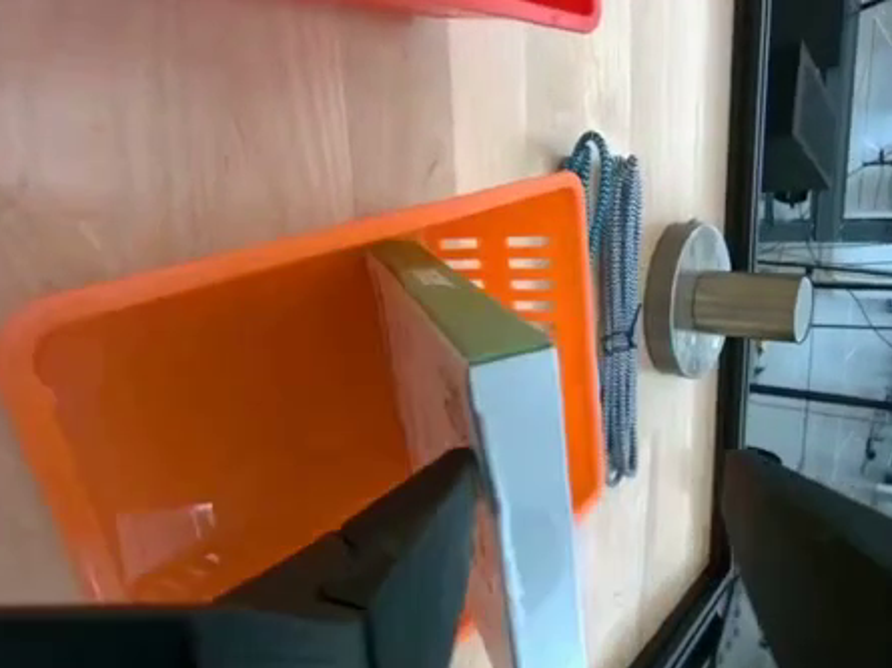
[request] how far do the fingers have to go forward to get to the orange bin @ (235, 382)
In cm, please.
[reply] Approx. 6.6cm.
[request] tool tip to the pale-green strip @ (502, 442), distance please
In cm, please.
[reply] Approx. 1.8cm.
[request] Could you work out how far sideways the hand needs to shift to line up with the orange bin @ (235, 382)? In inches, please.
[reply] Left 3.6in.
